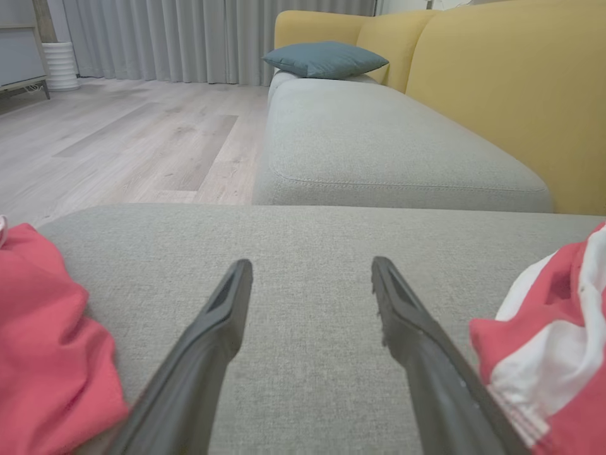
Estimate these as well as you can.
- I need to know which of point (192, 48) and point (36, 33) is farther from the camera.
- point (192, 48)
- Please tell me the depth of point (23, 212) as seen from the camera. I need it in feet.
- 3.2 ft
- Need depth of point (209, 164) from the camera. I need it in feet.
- 4.6 ft
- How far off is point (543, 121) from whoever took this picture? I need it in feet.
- 2.1 ft
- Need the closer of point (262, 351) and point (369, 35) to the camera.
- point (262, 351)
